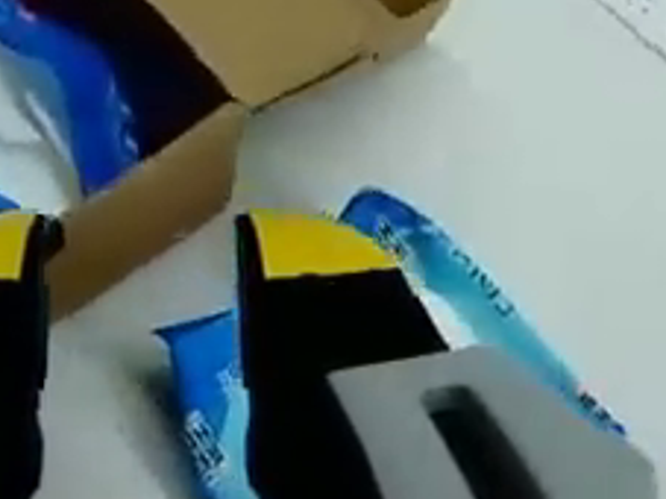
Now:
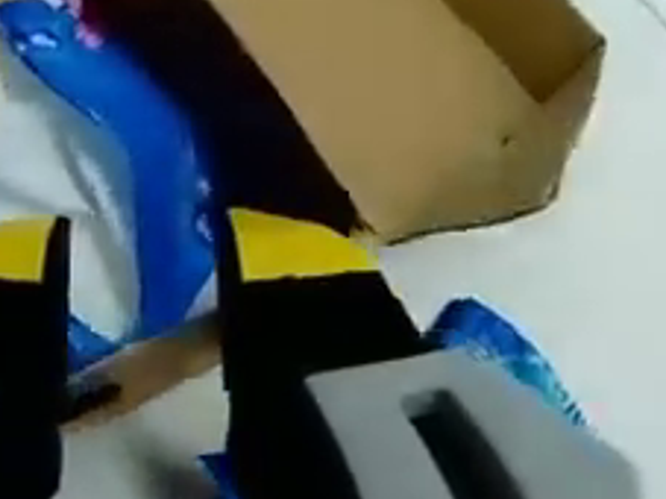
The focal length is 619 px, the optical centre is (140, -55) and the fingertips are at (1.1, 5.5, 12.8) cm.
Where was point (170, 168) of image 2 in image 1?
[99, 99]
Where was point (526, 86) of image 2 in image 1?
[390, 7]
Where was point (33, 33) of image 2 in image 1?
out of view
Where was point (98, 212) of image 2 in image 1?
[46, 139]
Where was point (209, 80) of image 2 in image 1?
[123, 29]
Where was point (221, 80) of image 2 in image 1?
[132, 25]
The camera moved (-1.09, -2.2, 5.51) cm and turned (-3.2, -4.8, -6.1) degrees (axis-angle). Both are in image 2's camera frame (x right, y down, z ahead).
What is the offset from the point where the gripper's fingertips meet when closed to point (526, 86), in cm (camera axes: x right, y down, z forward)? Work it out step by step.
In image 1: (390, 7)
Lens distortion: too large to triangulate
Depth ≈ 21.9 cm
Right of the camera ≈ 16.3 cm
Down from the camera ≈ 6.0 cm
From the fingertips = (right, down, depth) - fingertips = (16.3, 6.0, 21.9) - (1.1, 5.5, 12.8) = (15.2, 0.5, 9.1) cm
Would closing now pinch that exact spot? no
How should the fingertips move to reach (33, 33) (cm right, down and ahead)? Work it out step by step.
In image 1: out of view, so can't triangulate
Depth ≈ 19.4 cm
Right of the camera = (x - centre x) × depth / focal length = (33 - 140) × 19.4 / 619 = -3.4 cm
Down from the camera = (y - centre y) × depth / focal length = (33 - (-55)) × 19.4 / 619 = 2.8 cm
From the fingertips = (right, down, depth) - fingertips = (-3.4, 2.8, 19.4) - (1.1, 5.5, 12.8) = (-4.5, -2.7, 6.6) cm
Would closing now pinch that exact spot? no
